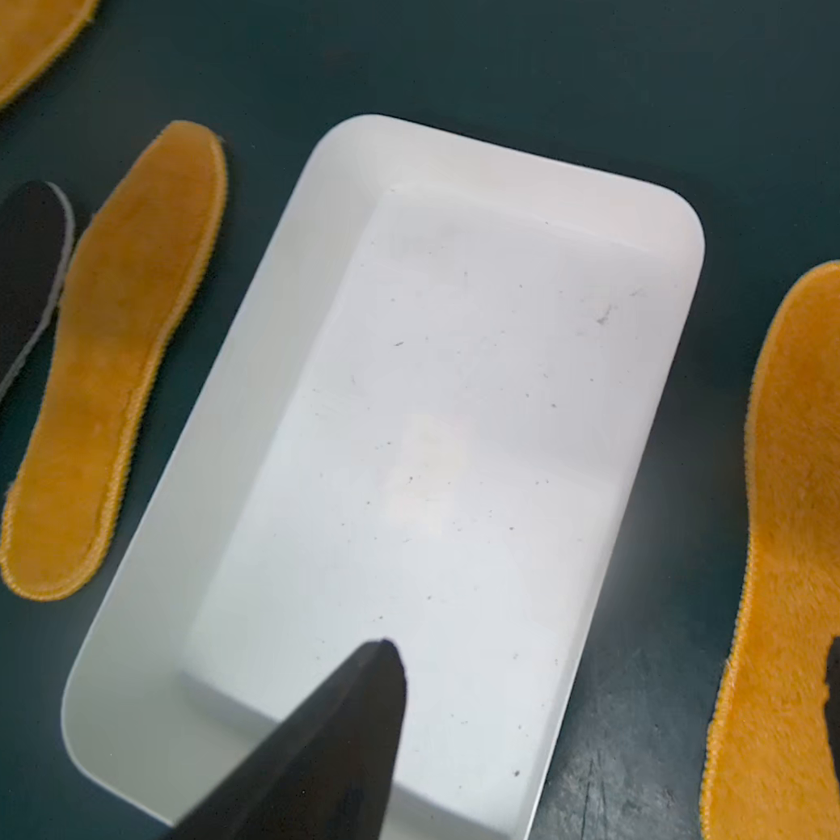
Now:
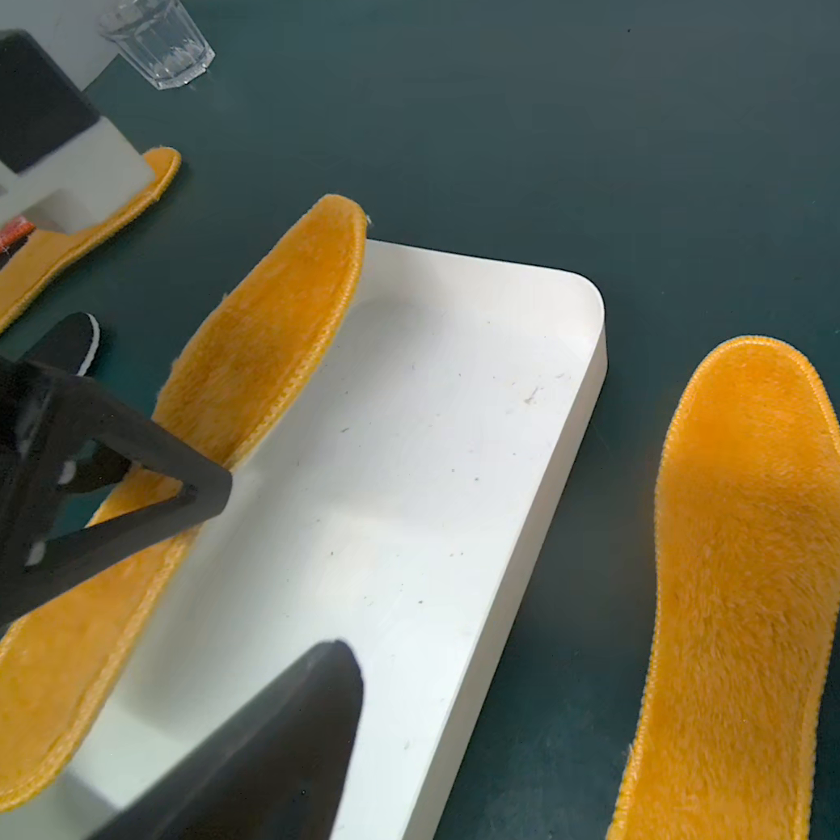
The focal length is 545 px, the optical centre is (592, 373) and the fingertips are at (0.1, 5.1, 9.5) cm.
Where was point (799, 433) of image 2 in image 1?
out of view
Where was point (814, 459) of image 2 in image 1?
out of view
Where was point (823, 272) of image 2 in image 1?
out of view
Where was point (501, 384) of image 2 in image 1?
[569, 300]
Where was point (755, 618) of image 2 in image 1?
out of view
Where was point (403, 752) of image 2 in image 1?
[513, 661]
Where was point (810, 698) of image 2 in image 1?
out of view
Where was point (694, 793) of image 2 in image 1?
[789, 702]
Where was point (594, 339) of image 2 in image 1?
[685, 264]
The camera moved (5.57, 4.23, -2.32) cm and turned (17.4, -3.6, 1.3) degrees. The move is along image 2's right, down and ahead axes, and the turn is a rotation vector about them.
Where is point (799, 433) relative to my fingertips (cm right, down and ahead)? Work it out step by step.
Match in image 1: out of view, so can't triangulate
Depth ≈ 23.6 cm
Right of the camera ≈ 9.0 cm
Down from the camera ≈ 2.4 cm
Offset = (right, down, depth) - fingertips = (9.0, 2.4, 23.6) - (0.1, 5.1, 9.5) = (8.9, -2.7, 14.1) cm
Is that point where the fingertips would close? no
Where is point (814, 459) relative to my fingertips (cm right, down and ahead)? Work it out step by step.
Match in image 1: out of view, so can't triangulate
Depth ≈ 23.0 cm
Right of the camera ≈ 9.4 cm
Down from the camera ≈ 3.4 cm
Offset = (right, down, depth) - fingertips = (9.4, 3.4, 23.0) - (0.1, 5.1, 9.5) = (9.3, -1.7, 13.5) cm
Is that point where the fingertips would close? no
